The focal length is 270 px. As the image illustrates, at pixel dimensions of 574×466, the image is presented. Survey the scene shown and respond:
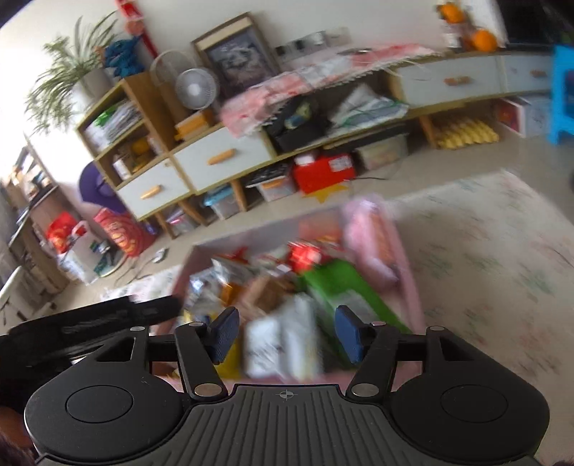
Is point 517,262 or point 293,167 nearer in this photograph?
point 517,262

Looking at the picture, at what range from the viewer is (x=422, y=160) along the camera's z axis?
918mm

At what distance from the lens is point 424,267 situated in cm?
23.3

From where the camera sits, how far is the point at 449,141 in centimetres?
88.5

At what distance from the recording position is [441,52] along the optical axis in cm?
63.4

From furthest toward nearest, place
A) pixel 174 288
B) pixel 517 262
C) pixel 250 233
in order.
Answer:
pixel 250 233, pixel 174 288, pixel 517 262

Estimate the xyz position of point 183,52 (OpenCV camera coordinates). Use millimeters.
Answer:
(-450, -841, 860)

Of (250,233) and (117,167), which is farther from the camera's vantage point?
(117,167)

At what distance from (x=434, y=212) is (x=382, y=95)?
808 millimetres

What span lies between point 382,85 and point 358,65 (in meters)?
0.173

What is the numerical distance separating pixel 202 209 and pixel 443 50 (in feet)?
4.081

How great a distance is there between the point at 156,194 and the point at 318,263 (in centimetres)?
109.2

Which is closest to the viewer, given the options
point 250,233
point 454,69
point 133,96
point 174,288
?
point 174,288

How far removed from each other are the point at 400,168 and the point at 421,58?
1.437 feet

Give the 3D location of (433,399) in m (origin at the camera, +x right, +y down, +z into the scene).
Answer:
(0.034, 0.035, 0.048)

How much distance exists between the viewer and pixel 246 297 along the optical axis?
220 millimetres

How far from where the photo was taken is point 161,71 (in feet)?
2.963

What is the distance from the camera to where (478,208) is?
251mm

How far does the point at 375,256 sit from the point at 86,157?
1708mm

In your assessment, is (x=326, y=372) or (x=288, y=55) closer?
(x=326, y=372)

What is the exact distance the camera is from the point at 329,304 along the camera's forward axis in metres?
0.193

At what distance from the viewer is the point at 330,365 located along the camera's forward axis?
0.551 feet

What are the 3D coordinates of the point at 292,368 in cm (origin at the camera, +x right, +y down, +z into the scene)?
(0.3, 8.4, 17.2)
